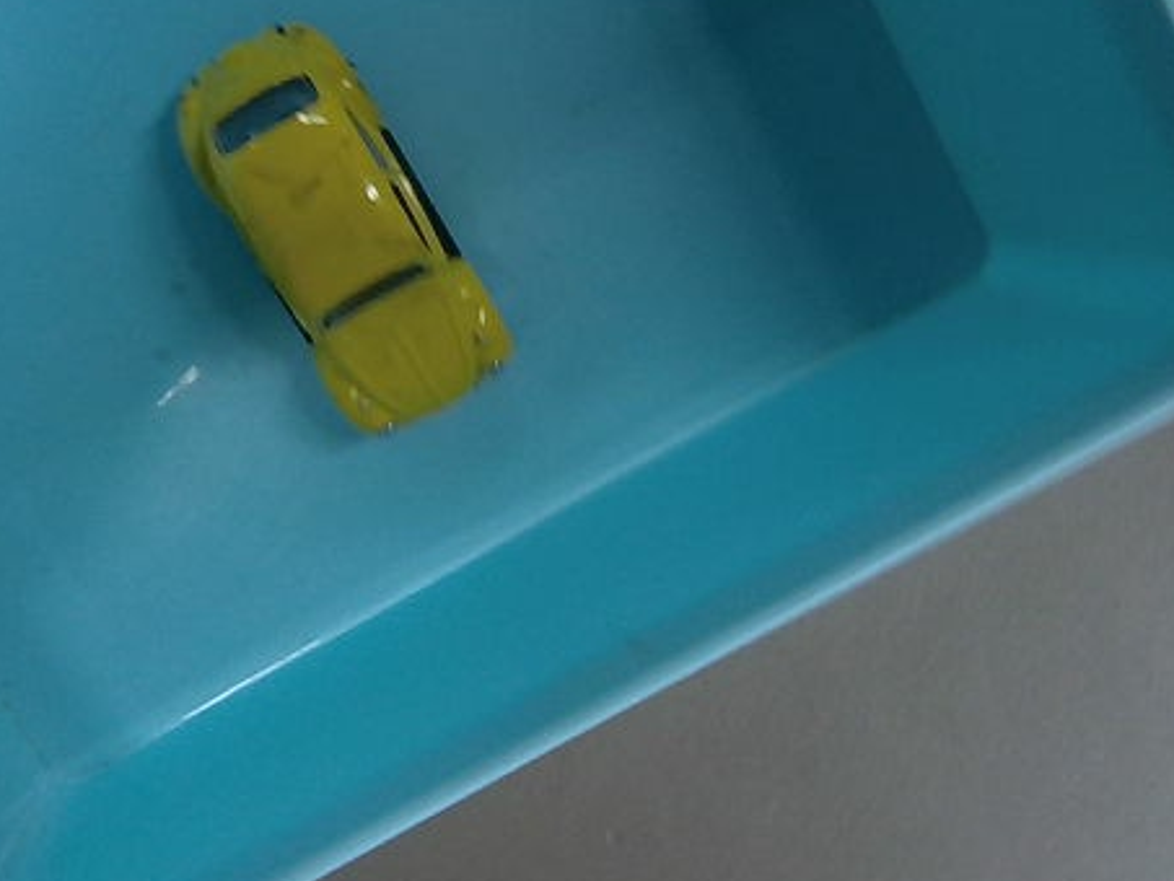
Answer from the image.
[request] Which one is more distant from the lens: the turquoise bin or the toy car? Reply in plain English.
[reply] My answer is the turquoise bin.
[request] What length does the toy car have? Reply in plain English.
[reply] I'd say 101 millimeters.
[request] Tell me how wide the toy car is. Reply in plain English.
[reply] I'd estimate 43 millimeters.
